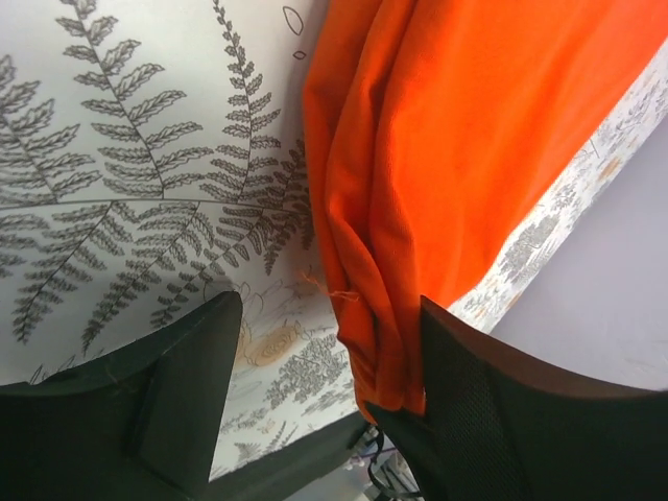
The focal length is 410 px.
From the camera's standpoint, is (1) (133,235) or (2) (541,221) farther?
(2) (541,221)

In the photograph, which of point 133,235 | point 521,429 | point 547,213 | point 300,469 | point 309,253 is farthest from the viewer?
point 547,213

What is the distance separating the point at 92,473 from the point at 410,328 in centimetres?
9.4

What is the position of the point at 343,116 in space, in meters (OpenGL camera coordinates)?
(0.005, 0.037, -0.108)

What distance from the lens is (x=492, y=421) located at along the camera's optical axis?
75mm

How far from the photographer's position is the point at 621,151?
1.718 feet

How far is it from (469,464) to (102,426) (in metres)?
0.07

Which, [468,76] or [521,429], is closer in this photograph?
[521,429]

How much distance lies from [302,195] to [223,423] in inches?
5.43

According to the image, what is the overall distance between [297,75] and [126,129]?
49 millimetres

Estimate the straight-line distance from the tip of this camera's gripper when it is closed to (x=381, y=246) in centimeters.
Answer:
3.9

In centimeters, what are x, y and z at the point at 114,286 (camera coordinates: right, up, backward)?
(-6.0, -0.9, -11.5)

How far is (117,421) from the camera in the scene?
0.215ft

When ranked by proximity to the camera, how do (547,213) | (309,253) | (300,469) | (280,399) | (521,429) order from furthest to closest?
(547,213)
(300,469)
(280,399)
(309,253)
(521,429)

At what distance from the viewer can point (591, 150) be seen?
0.41 m

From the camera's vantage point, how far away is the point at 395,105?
4.13 inches

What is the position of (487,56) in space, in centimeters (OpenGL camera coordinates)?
(5.1, 6.2, -12.7)

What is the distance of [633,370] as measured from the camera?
622 millimetres

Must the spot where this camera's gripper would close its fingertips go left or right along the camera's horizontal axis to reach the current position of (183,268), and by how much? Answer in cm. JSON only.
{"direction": "left", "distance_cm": 4.4}

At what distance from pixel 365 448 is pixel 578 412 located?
0.52 m

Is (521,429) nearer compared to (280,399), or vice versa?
(521,429)

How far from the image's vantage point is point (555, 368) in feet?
0.27

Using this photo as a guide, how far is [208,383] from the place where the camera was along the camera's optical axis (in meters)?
0.11

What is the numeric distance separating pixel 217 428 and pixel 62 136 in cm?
9.0

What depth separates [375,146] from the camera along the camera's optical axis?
0.366 ft

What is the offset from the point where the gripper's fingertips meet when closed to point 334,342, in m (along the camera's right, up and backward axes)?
(0.007, -0.037, -0.103)

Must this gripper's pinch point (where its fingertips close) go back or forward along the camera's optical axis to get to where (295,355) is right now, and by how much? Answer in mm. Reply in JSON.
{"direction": "forward", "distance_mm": 75}
